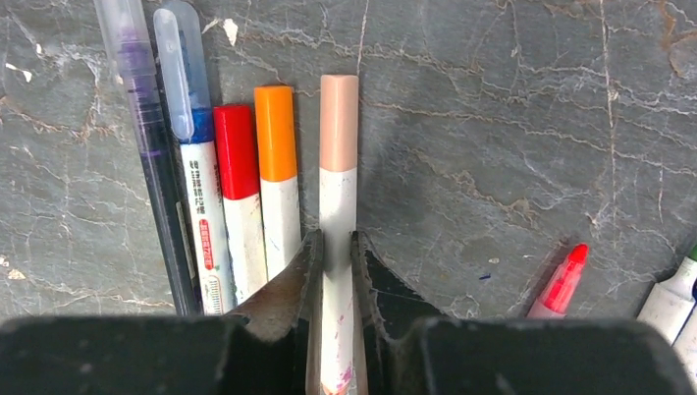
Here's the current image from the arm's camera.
Query: Could you work out the distance between the peach cap located at (339, 122) and point (511, 98)? I need it in centimeters.
Result: approx. 5.8 cm
Query: Camera distance of the peach cap located at (339, 122)? I need it in centimeters.
Result: approx. 13.5 cm
Query: Between point (14, 76) and point (252, 262), how far is it? I need it in centimeters.
Result: approx. 10.3 cm
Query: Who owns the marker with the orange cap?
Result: I can't tell from the photo who owns it.
Query: How far is point (463, 226) from me, looking through this camera? I need it in centimeters.
Result: approx. 15.4 cm
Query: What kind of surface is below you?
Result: A grey, marble-like surface with pale veins.
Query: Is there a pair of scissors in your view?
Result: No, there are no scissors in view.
